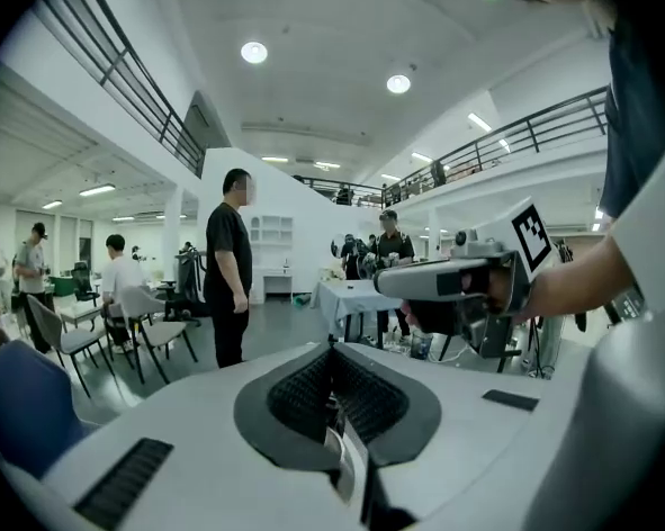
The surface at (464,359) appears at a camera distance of 5.0 feet.
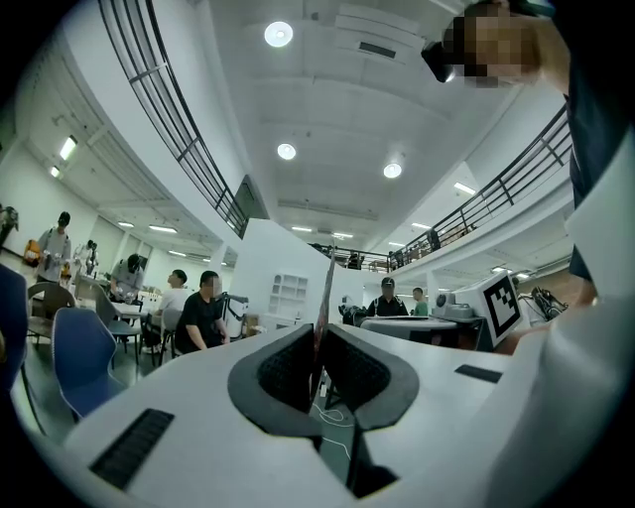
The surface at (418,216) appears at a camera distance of 23.4 feet.
